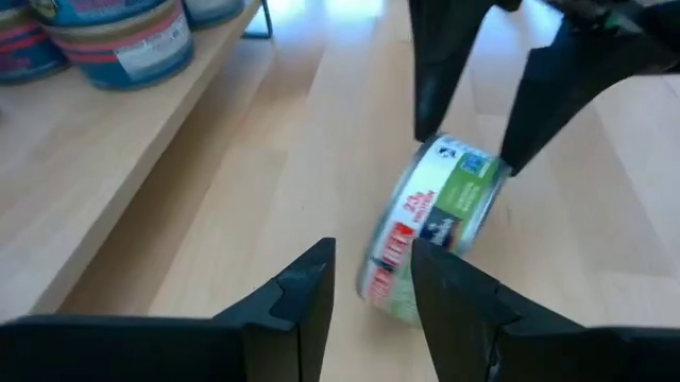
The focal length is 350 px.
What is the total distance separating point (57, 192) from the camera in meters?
0.164

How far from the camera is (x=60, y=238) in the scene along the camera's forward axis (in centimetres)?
15.0

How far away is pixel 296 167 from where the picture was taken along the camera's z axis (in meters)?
0.234

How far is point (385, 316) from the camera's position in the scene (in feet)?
0.556

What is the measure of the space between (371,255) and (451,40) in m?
0.090

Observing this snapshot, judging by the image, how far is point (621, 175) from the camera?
0.218 meters

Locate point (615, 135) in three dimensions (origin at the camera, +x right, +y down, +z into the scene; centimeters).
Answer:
(19.3, -4.3, 24.1)

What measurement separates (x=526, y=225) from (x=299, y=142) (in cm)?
15.7

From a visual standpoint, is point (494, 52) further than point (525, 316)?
Yes

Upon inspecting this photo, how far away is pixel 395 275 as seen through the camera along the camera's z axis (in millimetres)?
121

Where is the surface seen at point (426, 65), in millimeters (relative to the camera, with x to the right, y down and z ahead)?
(35, -55, 144)

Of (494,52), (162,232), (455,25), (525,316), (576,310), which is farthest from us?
(494,52)

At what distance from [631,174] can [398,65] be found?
191mm

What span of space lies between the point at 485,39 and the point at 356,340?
0.304 meters

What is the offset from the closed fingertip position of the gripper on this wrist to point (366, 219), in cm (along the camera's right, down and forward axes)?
(0.4, -0.5, 9.6)

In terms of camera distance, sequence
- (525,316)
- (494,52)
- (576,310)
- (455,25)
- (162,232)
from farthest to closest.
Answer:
(494,52) > (162,232) > (576,310) > (455,25) > (525,316)

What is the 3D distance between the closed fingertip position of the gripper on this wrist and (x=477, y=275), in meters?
0.038

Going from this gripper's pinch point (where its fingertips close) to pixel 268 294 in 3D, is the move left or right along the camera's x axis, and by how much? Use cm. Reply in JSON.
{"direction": "left", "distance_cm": 2.5}

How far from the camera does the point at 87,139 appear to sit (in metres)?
0.188

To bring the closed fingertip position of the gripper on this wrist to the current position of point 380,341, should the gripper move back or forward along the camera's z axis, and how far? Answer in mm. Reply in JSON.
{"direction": "forward", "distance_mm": 53}

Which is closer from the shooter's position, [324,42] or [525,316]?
[525,316]

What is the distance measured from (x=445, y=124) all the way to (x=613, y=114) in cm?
12.7

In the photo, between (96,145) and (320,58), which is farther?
(320,58)

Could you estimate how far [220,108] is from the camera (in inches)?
10.89

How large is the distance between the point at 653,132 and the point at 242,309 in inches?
12.06

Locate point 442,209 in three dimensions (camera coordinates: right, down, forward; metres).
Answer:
(0.034, 0.005, 0.117)

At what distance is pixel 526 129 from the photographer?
0.515ft
